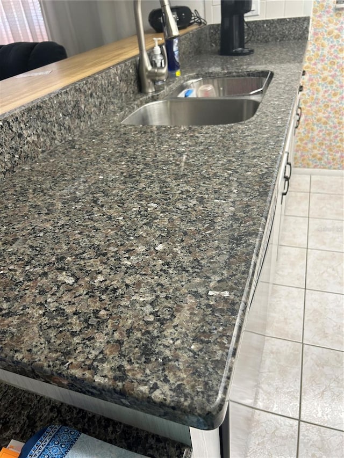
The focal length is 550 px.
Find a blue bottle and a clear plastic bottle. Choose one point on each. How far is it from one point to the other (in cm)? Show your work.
Blue bottle: at (173, 57), depth ~ 206.9 cm
Clear plastic bottle: at (157, 58), depth ~ 189.6 cm
Gap across the image ~ 7.8 cm
Depth gap = 206.9 - 189.6 = 17.3 cm
Straight-line distance = sqrt(gap across the image**2 + depth gap**2) = sqrt(7.8**2 + 17.3**2) = 19.0 cm
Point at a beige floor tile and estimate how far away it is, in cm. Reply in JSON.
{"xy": [269, 375], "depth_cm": 188.4}
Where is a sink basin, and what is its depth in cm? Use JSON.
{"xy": [194, 111], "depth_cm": 192.6}
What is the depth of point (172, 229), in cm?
114.7
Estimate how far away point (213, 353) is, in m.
0.959
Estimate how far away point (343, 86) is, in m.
2.760
